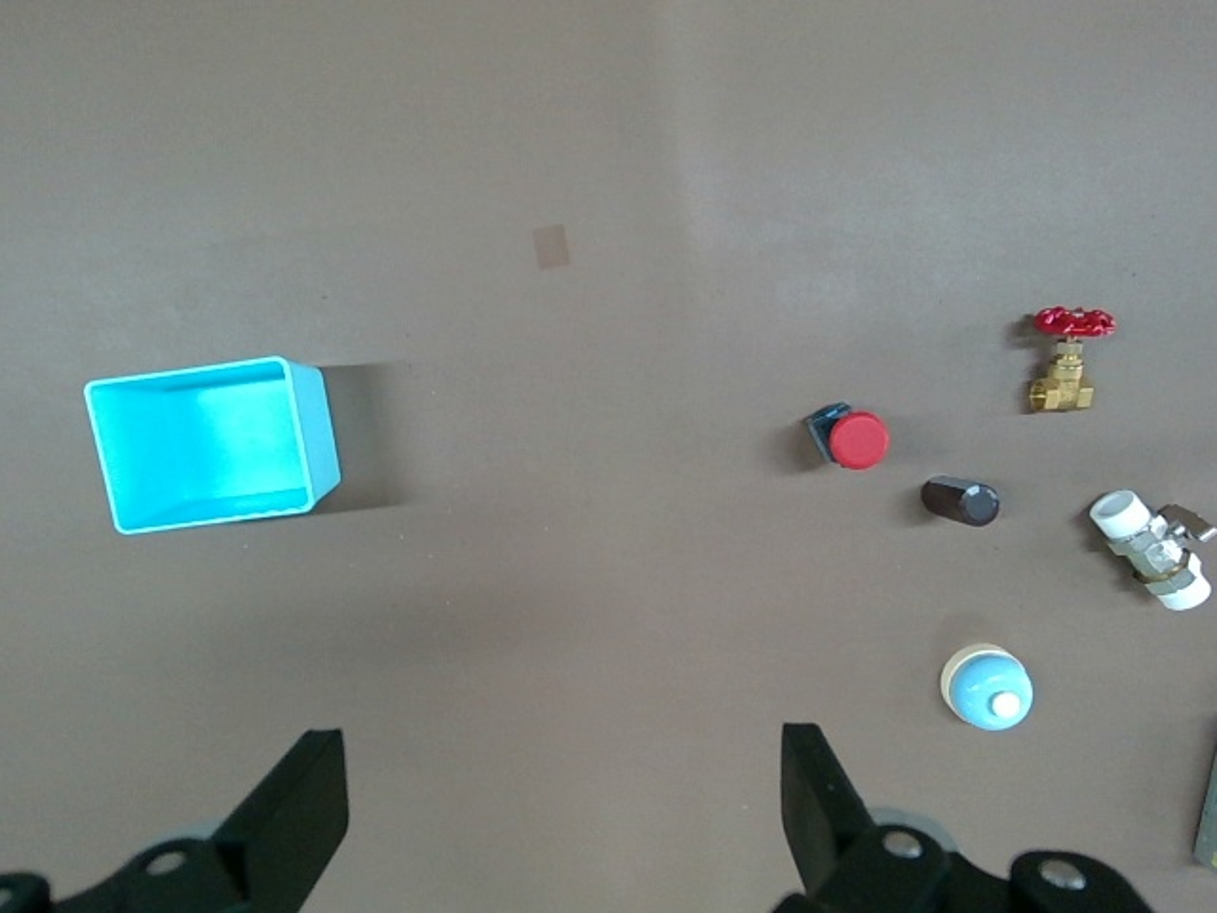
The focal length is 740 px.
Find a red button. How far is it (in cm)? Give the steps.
Pixel: (860, 438)
Endpoints: (833, 454), (885, 427)
Apparent size = sqrt((885 - 833)**2 + (454 - 427)**2) = 59 px
Real size ~ 3.9 cm
Depth = focal length * real size / apparent size = 740 * 3.9 / 59 = 48.9 cm
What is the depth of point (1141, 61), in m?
0.517
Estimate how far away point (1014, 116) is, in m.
0.524
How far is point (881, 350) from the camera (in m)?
0.552
